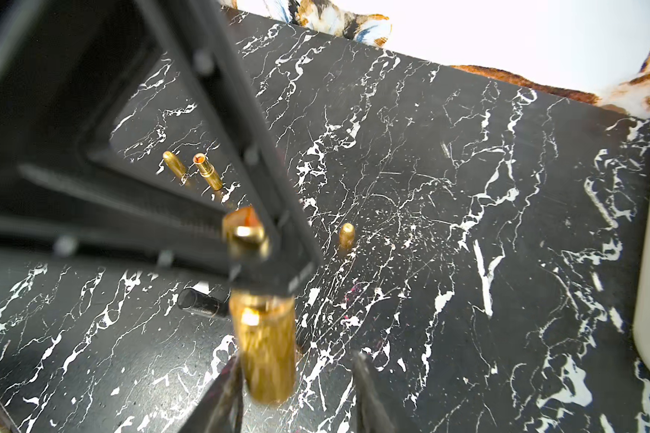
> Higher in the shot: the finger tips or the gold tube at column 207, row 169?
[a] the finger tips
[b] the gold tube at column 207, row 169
[b] the gold tube at column 207, row 169
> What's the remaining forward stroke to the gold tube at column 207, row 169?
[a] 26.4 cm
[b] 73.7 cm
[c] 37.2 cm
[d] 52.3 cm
[a] 26.4 cm
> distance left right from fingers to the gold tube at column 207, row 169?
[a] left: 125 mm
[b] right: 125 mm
[a] left: 125 mm
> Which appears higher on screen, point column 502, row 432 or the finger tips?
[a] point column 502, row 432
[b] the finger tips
[b] the finger tips
